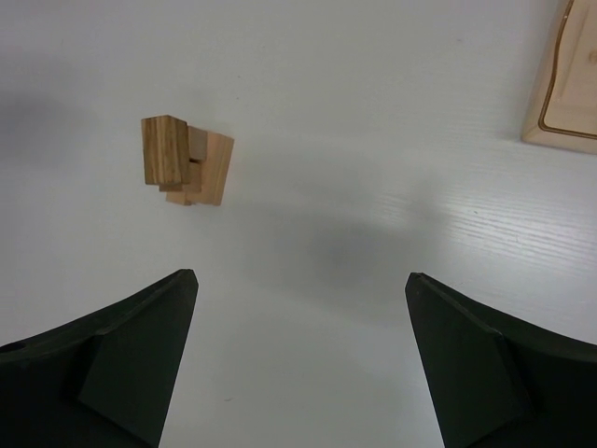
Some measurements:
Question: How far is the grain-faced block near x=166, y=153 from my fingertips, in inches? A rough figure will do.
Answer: 9 inches

